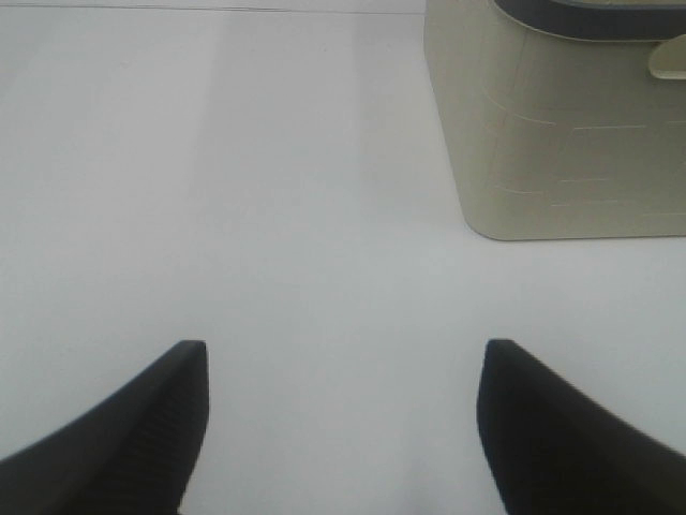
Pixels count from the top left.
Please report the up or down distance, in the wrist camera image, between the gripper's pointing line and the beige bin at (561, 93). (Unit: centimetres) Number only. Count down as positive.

-3.8

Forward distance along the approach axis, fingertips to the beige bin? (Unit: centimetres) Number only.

23.2

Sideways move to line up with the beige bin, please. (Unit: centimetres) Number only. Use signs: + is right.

13.6

